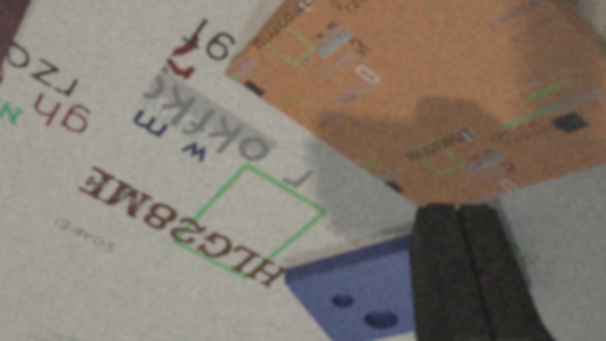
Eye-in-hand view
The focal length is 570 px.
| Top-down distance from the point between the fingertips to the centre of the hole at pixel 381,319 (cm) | 12.9 |
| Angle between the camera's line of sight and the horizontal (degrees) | 49 |
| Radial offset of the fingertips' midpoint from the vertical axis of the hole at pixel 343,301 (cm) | 11.8 |
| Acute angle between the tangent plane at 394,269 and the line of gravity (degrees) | 90 |
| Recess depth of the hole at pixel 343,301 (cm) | 0.4 |
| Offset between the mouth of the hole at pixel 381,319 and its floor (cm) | 0.6 |
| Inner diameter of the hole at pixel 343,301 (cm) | 1.0 |
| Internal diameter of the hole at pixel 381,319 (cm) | 1.6 |
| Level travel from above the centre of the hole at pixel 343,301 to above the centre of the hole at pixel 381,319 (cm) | 2.2 |
